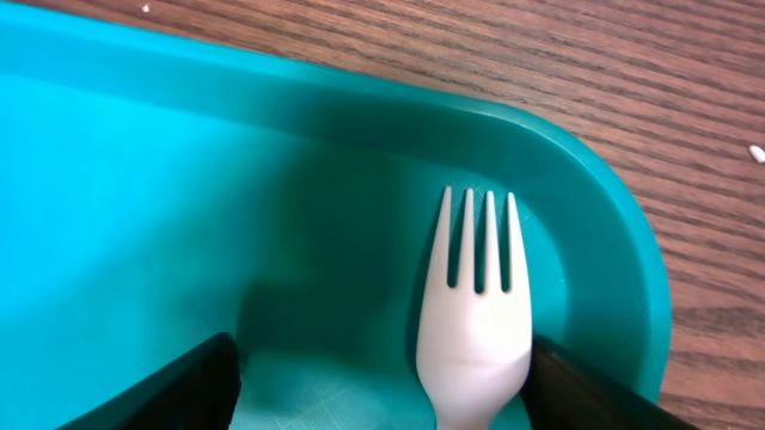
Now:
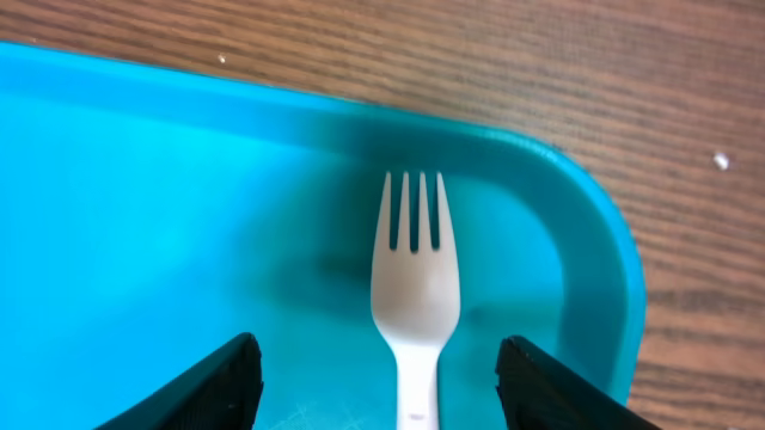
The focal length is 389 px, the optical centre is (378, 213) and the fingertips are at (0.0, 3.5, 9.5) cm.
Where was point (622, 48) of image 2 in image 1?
[646, 9]
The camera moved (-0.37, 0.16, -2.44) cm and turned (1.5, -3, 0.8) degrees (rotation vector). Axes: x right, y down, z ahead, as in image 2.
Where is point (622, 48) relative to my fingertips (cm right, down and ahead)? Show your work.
Same point in image 1: (646, 9)
Lens distortion: small
Corrected for the turn = (646, 9) rotated by (-1.5, 3, -0.8) degrees = (670, 10)
Shift in x = 670 - 622 = 48 px
Pixels from centre = 670 - 378 = 292 px
Depth = (focal length · move right - pixels from centre · move ahead) / shift = (389 · (-0.37) - 292 · (-2.44)) / 48 = (-143.93 - (-712.48)) / 48 = 568.55 / 48 = 11.8 cm
Right of the camera = (x - centre x) · depth / focal length = (622 - 378) · 11.8 / 389 = 7.4 cm
Down from the camera = (y - centre y) · depth / focal length = (48 - 213) · 11.8 / 389 = -5.0 cm
Offset = (right, down, depth) - fingertips = (7.4, -5.0, 11.8) - (0.0, 3.5, 9.5) = (7.4, -8.5, 2.3) cm
Would closing now pinch that exact spot? no
